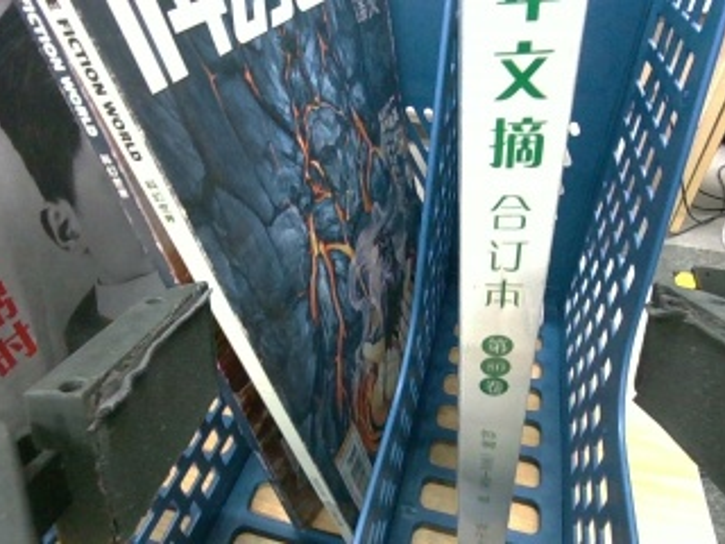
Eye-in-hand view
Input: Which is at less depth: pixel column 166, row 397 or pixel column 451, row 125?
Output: pixel column 166, row 397
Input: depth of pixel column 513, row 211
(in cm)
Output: 8.8
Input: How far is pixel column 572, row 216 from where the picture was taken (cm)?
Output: 29.5
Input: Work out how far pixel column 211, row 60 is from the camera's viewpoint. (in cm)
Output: 13.1
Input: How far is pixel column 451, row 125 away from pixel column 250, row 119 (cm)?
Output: 9.4
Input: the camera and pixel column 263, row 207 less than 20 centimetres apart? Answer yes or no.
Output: yes
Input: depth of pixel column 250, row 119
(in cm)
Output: 14.7
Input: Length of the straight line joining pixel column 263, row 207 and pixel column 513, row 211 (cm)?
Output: 8.5
